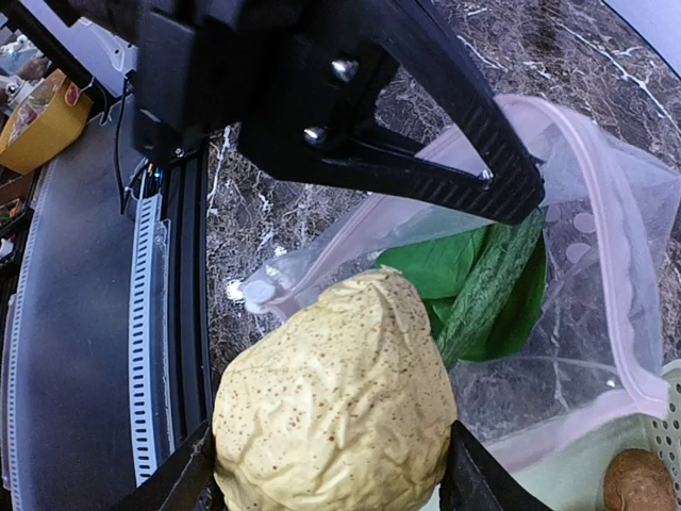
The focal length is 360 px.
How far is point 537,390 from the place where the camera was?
0.264 m

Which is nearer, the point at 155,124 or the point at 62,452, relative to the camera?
the point at 155,124

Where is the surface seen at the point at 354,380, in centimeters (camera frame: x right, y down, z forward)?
(0.5, 2.5, 7.1)

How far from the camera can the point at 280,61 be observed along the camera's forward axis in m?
0.083

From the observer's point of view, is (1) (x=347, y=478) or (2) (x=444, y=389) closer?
(1) (x=347, y=478)

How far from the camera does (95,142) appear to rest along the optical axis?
628 millimetres

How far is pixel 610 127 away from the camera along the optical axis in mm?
325

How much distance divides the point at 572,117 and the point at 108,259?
0.562 meters

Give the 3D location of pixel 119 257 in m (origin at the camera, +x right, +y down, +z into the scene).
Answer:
(-0.305, 0.001, 0.467)

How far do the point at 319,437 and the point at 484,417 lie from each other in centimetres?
26.5

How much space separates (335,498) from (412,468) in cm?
1.9

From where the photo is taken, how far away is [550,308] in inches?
11.27

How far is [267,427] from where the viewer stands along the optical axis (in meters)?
0.069

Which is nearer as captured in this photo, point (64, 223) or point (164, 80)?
point (164, 80)

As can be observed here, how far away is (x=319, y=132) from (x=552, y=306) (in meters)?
0.289

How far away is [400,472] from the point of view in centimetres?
6.8

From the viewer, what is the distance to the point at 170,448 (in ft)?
1.104
